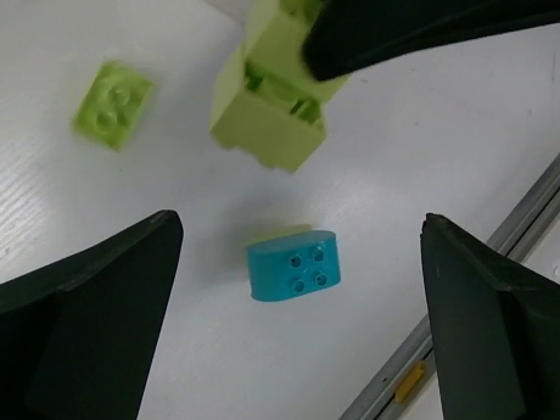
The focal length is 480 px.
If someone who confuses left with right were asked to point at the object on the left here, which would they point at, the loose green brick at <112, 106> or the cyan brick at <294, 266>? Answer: the cyan brick
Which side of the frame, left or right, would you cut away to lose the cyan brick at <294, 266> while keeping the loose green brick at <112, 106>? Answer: right
